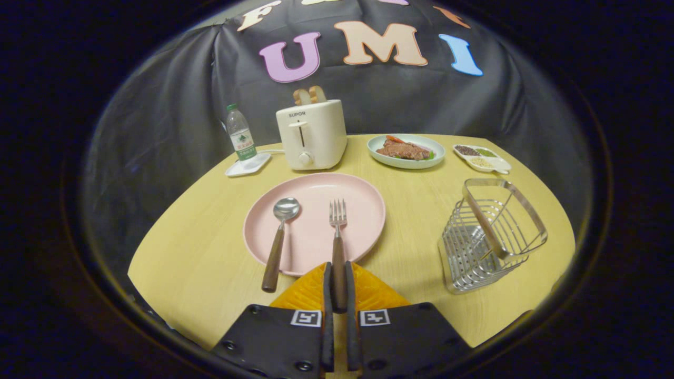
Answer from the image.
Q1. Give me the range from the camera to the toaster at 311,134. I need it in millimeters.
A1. Along the camera's viewing axis, the toaster at 311,134 is 330 millimeters out.

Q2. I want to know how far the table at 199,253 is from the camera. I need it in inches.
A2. The range from the camera to the table at 199,253 is 8.0 inches.

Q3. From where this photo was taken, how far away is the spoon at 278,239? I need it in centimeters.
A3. From where the picture was taken, the spoon at 278,239 is about 19.4 centimeters away.

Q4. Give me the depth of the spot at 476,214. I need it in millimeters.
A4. The distance from the camera to the spot at 476,214 is 107 millimeters.

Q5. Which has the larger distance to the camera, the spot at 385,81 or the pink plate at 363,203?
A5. Checking the spot at 385,81 against the pink plate at 363,203, the farther from the camera turns out to be the spot at 385,81.

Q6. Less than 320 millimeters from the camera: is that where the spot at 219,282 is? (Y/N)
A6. Y

